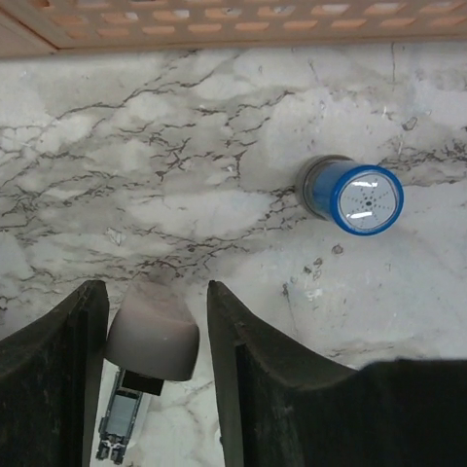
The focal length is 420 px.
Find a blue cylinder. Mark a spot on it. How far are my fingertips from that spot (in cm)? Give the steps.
Where the fingertips would meet: pixel (155, 289), depth ≈ 14.9 cm
Blue cylinder: pixel (349, 192), depth ≈ 15.8 cm
Ahead = object depth - fingertip depth = 15.8 - 14.9 = 0.9 cm
Right of the fingertips ≈ 7.3 cm
Down from the fingertips ≈ -3.5 cm
Straight-line distance = √(ahead² + right² + down²) = √(0.9² + 7.3² + (-3.5)²) = 8.1 cm
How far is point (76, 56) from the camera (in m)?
0.217
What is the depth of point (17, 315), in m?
0.250
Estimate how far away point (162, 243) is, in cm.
23.4
